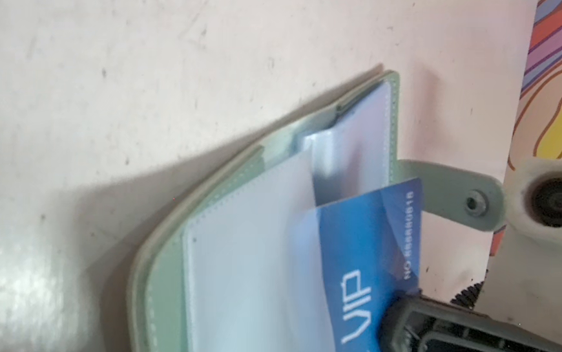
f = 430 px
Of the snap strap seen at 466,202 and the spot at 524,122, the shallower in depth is the snap strap seen at 466,202.
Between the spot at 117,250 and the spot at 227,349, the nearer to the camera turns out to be the spot at 117,250.
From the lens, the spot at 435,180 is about 206 mm away.
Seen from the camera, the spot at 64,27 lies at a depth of 63 mm.
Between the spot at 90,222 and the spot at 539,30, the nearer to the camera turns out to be the spot at 90,222.
